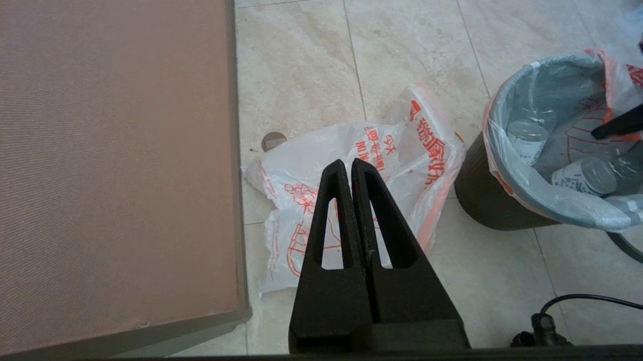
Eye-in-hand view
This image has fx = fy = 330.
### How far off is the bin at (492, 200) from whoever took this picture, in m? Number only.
0.575

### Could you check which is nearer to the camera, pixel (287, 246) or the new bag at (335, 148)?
pixel (287, 246)

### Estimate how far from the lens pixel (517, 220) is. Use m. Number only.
0.575

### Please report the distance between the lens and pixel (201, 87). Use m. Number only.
0.570

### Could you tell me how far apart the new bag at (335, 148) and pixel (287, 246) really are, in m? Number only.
0.236

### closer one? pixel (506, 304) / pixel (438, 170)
pixel (438, 170)

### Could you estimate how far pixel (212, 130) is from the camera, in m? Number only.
0.601

